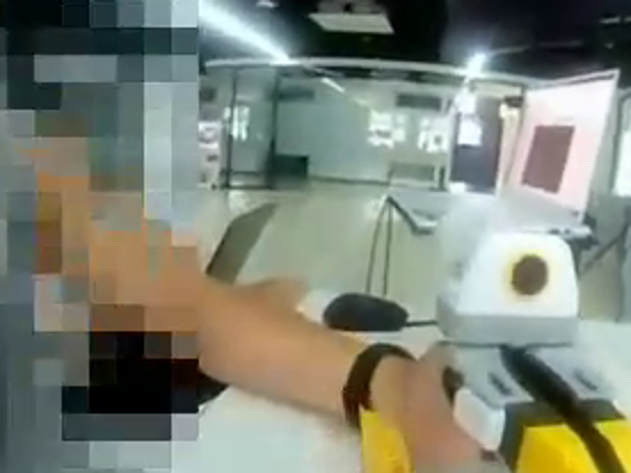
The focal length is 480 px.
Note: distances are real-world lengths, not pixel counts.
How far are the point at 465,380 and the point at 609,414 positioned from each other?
0.074m

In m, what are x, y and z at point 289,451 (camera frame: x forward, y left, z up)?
(0.328, 0.023, -0.156)

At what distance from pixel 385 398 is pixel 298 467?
0.080 m

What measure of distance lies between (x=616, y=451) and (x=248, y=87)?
15.910ft

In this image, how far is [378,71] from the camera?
461.3 cm

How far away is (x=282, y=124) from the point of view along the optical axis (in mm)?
4693

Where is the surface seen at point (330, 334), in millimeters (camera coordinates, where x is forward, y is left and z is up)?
(390, -12, -81)

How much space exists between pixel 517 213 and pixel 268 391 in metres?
0.504

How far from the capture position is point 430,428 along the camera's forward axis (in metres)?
0.287

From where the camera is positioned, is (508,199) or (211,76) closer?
(508,199)

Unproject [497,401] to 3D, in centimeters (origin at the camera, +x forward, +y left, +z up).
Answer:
(19.7, -8.1, -7.4)

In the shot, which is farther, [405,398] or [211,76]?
[211,76]

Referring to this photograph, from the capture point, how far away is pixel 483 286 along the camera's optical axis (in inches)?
9.61

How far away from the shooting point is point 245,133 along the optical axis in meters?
4.709

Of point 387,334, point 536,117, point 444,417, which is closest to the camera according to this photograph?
point 444,417

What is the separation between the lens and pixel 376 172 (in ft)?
15.447

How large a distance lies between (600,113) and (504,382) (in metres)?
0.569

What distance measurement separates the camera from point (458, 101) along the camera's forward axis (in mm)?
4624

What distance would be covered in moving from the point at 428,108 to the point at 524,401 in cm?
476.8

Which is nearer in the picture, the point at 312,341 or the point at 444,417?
the point at 444,417

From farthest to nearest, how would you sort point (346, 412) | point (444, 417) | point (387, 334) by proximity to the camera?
1. point (387, 334)
2. point (346, 412)
3. point (444, 417)

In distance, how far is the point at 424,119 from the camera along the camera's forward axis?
465.6 centimetres

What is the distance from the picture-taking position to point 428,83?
4617 millimetres
